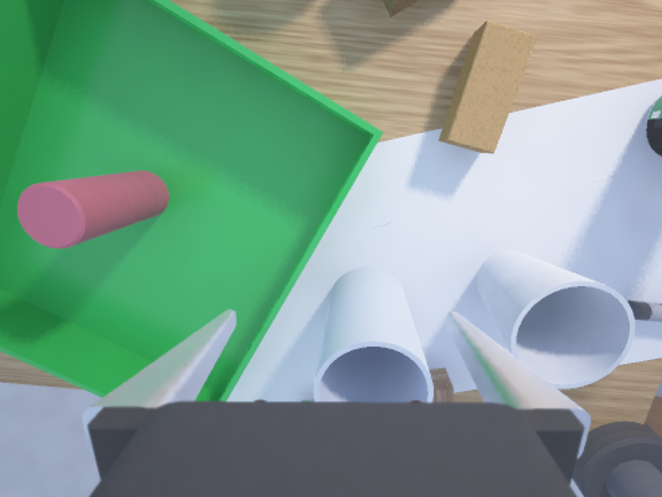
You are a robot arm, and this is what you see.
> Determine whether the cylinder near (89, 206) is located at a distance greater than 10 centimetres from the camera.
yes
> Between the surface at (570, 242) and the surface at (514, 319), how far is it in centimetres? A rough figure will do. Number only.
12
> camera distance: the box near (486, 87) less than the surface at (100, 133)?
yes
> The surface at (453, 362) and the cup near (560, 323): which is further from the camera?
surface at (453, 362)
> The tray near (118, 108) from the cup near (560, 323), distance in centimetres? A rough figure will do. Number only.
36
> I need to know which is nearer the camera, the tray near (118, 108) or the mug near (371, 323).
mug
